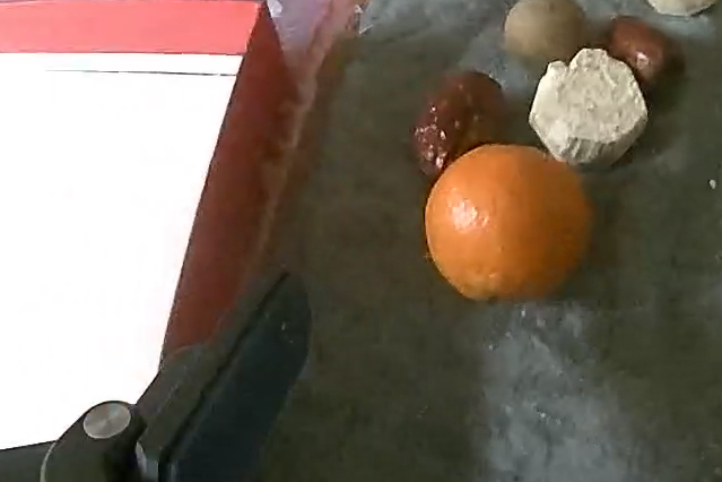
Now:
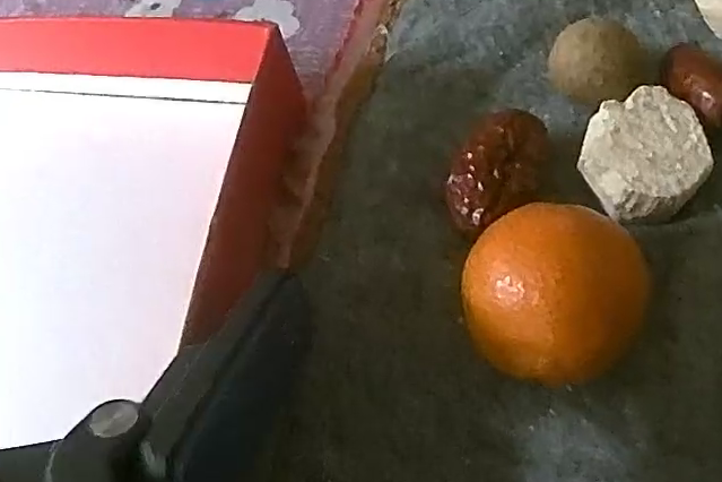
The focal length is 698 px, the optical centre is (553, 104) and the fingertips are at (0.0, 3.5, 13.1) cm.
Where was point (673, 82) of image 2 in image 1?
[613, 45]
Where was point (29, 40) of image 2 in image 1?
[36, 21]
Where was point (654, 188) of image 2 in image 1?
[595, 135]
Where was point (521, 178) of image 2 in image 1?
[479, 129]
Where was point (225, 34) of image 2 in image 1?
[219, 10]
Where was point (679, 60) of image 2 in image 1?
[620, 29]
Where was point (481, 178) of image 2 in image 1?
[444, 128]
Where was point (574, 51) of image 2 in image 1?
[526, 21]
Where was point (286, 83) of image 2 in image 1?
[273, 54]
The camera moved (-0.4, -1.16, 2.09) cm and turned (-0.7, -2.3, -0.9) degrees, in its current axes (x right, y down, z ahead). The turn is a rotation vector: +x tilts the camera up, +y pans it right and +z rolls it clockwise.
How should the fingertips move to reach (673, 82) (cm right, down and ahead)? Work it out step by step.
In image 1: (613, 45)
Lens distortion: small
Without the rotation = (613, 45) rotated by (0.7, 2.3, 0.9) degrees = (642, 37)
Disparity in y = 37 − 82 = -45 px
Pixels from centre = 37 − 104 = -67 px
Depth = (focal length × move down − pixels from centre × move ahead) ÷ disparity = (698 × (-1.16) − (-67) × 2.09) ÷ (-45) = (-809.68 − (-140.03)) ÷ (-45) = -669.65 ÷ (-45) = 14.9 cm
Right of the camera = (x − centre x) × depth ÷ focal length = (673 − 553) × 14.9 ÷ 698 = 2.6 cm
Down from the camera = (y − centre y) × depth ÷ focal length = (82 − 104) × 14.9 ÷ 698 = -0.5 cm
Offset = (right, down, depth) − fingertips = (2.6, -0.5, 14.9) − (0.0, 3.5, 13.1) = (2.6, -4.0, 1.8) cm
Would closing now pinch that exact spot? no
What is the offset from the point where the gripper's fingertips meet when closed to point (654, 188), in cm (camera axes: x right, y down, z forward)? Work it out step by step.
In image 1: (595, 135)
Lens distortion: small
Without the rotation = (595, 135) rotated by (0.7, 2.3, 0.9) degrees = (623, 127)
Disparity in y = 127 − 188 = -61 px
Pixels from centre = 127 − 104 = 23 px
Depth = (focal length × move down − pixels from centre × move ahead) ÷ disparity = (698 × (-1.16) − 23 × 2.09) ÷ (-61) = (-809.68 − 48.07) ÷ (-61) = -857.75 ÷ (-61) = 14.1 cm
Right of the camera = (x − centre x) × depth ÷ focal length = (654 − 553) × 14.1 ÷ 698 = 2.0 cm
Down from the camera = (y − centre y) × depth ÷ focal length = (188 − 104) × 14.1 ÷ 698 = 1.7 cm
Offset = (right, down, depth) − fingertips = (2.0, 1.7, 14.1) − (0.0, 3.5, 13.1) = (2.0, -1.8, 1.0) cm
Would closing now pinch that exact spot? maybe
